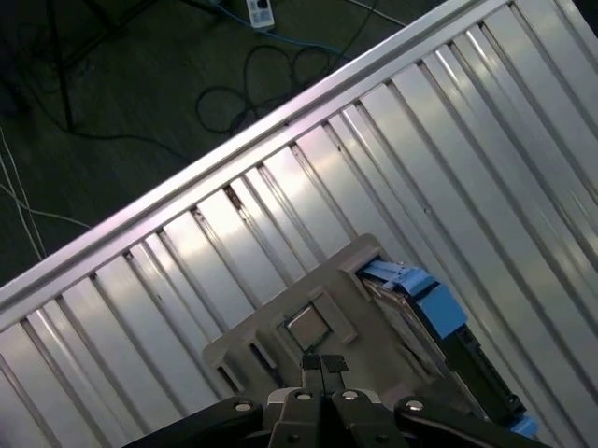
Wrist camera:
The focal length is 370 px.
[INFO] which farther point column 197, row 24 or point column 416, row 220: Point column 197, row 24.
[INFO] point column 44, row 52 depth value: 1.19 meters.
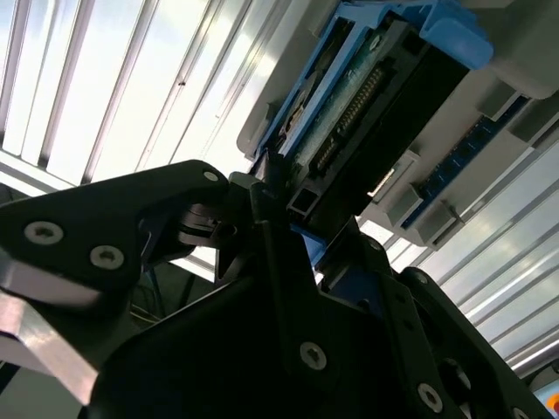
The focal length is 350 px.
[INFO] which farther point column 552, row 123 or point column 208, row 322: Point column 552, row 123.
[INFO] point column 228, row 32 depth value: 0.25 meters.
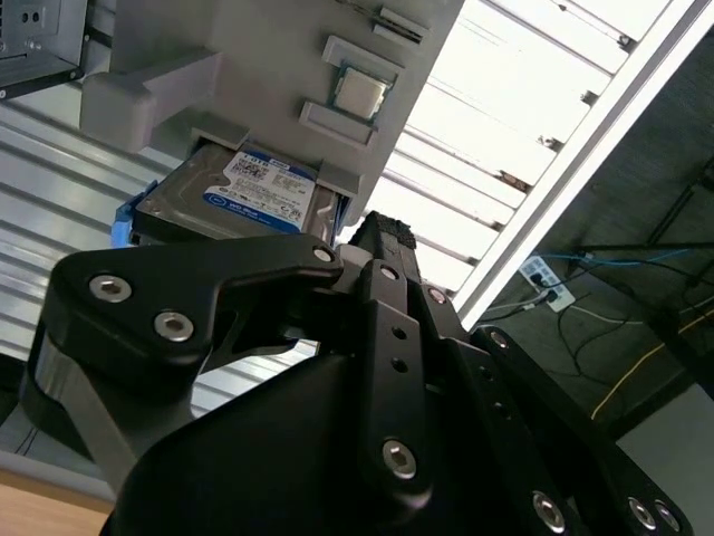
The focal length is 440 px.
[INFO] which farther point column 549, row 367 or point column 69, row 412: Point column 549, row 367.
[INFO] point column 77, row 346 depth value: 0.07 meters.
